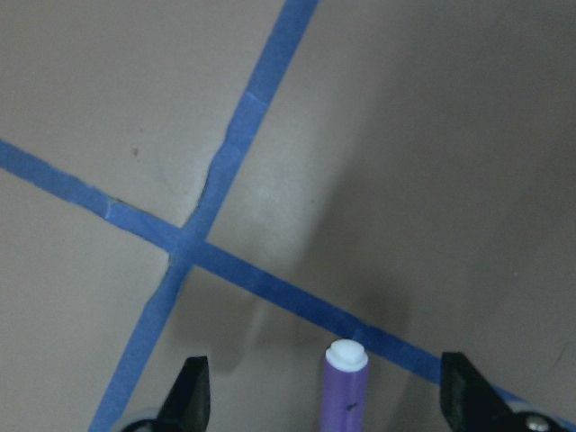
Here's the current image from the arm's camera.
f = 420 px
Measured from the camera, the farther of the surface at (223,362) and the surface at (531,27) is the surface at (223,362).
As the crow flies, the surface at (283,277) to the surface at (313,198) is 3.2 cm.
From where the picture was taken, the surface at (361,174) is about 14.6 cm away.
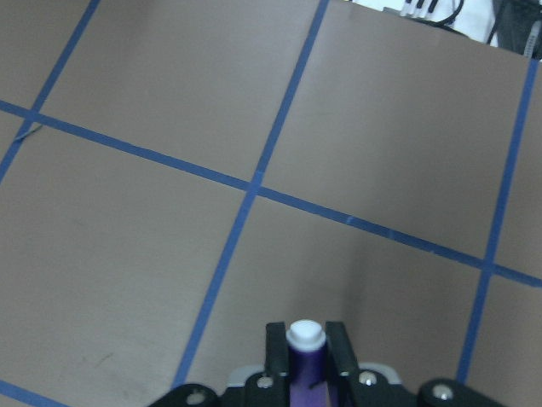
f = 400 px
Measured from the camera, the farther of the surface at (188,35) and the surface at (17,380) is the surface at (188,35).
As the crow flies, the surface at (436,358) to the surface at (69,345) is 33.0 cm.
From where the picture was taken, the surface at (373,381) is about 11.1 cm away.
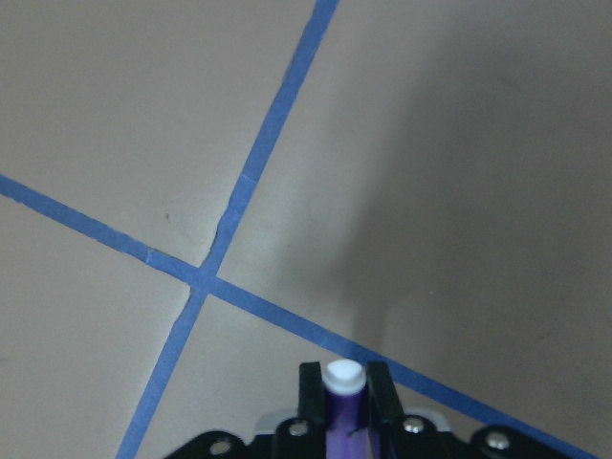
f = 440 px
As the crow flies, the surface at (286,240) to the surface at (19,294) is 15.1 cm.
From where the picture was taken, the surface at (193,446) is about 10.4 cm away.
